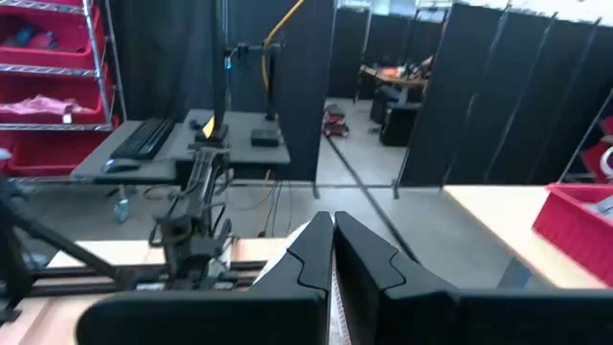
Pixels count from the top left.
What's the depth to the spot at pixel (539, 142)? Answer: 129.4 in
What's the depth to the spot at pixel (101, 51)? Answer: 80.3 in
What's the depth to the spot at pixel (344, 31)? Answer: 192.2 in
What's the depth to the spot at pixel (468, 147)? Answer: 130.7 in
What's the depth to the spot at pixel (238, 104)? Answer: 99.8 in
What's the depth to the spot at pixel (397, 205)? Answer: 128.5 in
